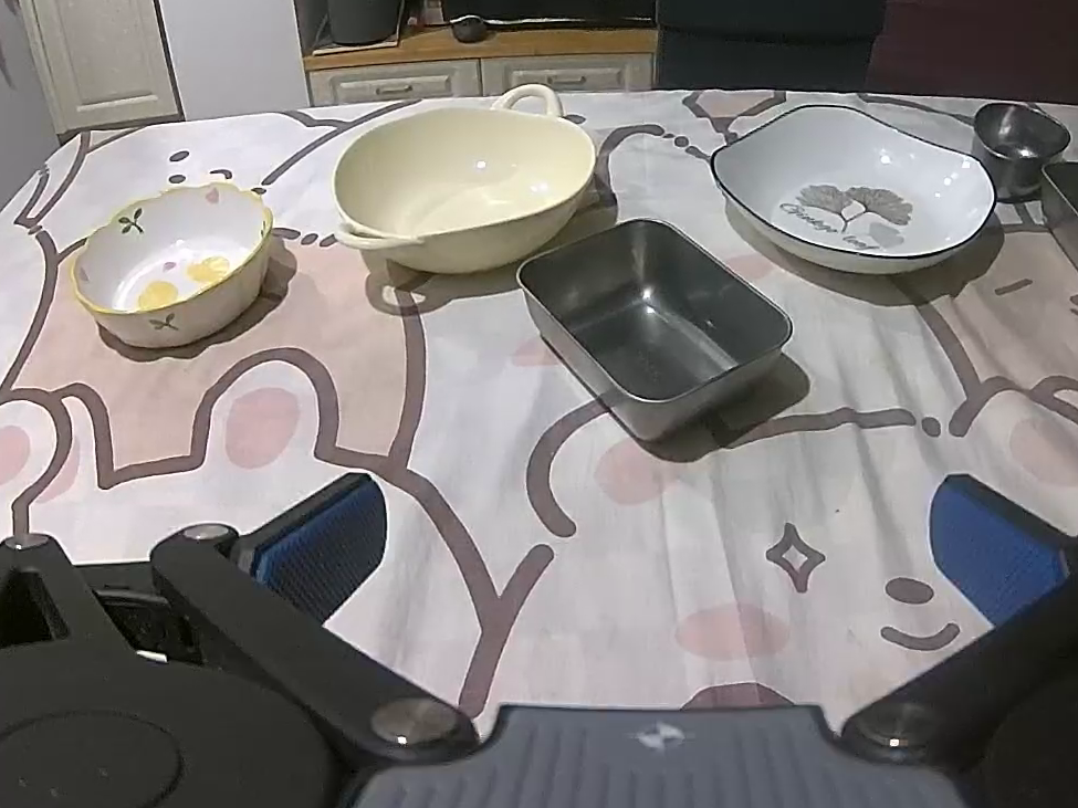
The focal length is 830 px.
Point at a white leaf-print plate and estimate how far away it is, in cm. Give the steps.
Location: (854, 186)
Opposite edges: (730, 142), (972, 243)
Size in the image = √((972 - 730)² + (243 - 142)²) = 262 px
Actual size ≈ 19.5 cm
Depth = focal length × actual size / size in the image = 830 × 19.5 / 262 = 61.8 cm
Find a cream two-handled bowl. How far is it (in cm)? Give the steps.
Location: (462, 186)
Opposite edges: (337, 204), (595, 165)
Size in the image = √((595 - 337)² + (204 - 165)²) = 261 px
Actual size ≈ 18.0 cm
Depth = focal length × actual size / size in the image = 830 × 18.0 / 261 = 57.2 cm
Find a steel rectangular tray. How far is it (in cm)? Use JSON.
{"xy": [653, 326], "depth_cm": 50.2}
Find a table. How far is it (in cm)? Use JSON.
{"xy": [483, 478], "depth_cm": 40.2}
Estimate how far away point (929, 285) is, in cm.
54.3
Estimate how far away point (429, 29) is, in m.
2.272
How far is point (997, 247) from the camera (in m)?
0.585
